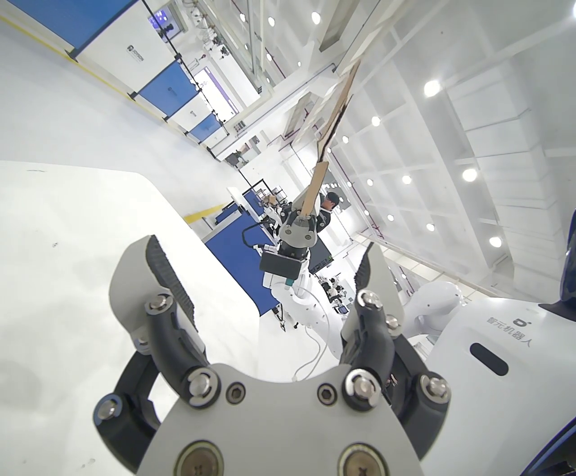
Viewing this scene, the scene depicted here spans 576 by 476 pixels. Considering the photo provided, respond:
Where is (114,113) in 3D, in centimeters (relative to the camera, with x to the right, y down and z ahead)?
(-212.4, -166.8, 261.1)

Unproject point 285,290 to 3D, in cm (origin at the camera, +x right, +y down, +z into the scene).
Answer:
(1.1, 10.6, 49.6)

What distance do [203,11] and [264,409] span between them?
25.701 feet

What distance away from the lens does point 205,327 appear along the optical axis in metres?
0.462

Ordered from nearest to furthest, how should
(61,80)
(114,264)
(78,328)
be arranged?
(78,328), (114,264), (61,80)

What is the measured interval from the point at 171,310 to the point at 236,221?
3.990 feet

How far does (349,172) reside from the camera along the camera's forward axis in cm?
629.8

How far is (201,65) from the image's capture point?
5.291m

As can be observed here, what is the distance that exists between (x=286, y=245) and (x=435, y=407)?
0.373m

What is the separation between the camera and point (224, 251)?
129.9cm

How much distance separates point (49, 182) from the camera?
1.062 ft

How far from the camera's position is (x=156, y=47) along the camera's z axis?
289.8 centimetres

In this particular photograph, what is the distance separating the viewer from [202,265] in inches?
24.40

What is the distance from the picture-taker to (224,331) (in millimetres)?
515

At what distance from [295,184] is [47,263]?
6319 mm

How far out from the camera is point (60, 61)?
2072 mm

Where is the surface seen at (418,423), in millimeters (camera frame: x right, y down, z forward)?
(42, 54, 61)

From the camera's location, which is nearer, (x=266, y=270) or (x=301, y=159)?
(x=266, y=270)

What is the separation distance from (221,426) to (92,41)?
406.7cm

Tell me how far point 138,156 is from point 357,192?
5.573m

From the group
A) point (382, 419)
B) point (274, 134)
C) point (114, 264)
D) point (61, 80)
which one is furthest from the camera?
point (274, 134)

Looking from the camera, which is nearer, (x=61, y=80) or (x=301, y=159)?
(x=61, y=80)

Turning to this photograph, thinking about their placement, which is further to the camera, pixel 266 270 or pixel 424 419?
pixel 266 270
